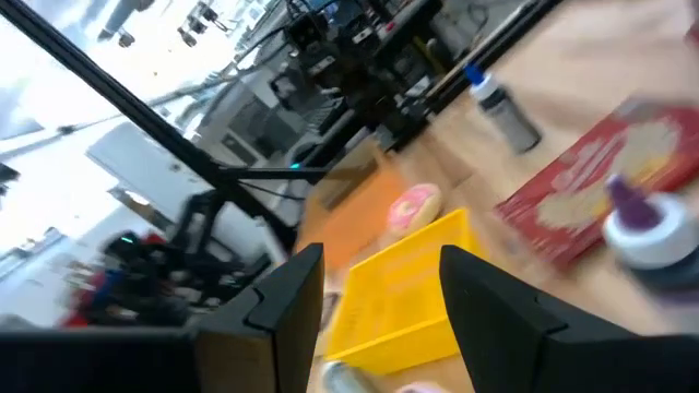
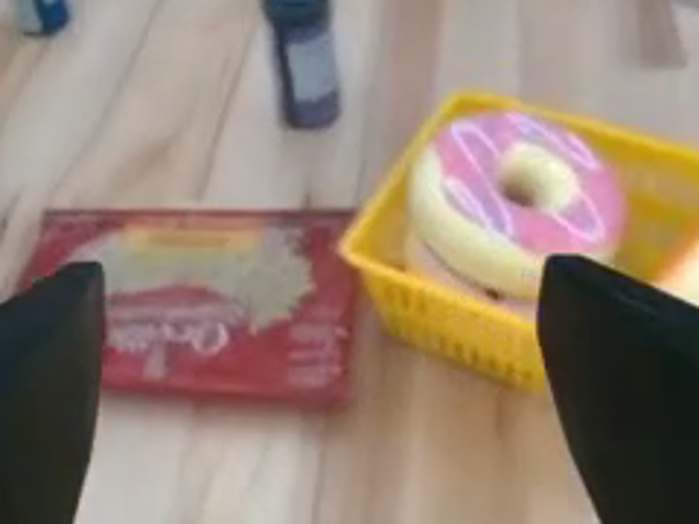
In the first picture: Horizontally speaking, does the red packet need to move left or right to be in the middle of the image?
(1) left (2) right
(1) left
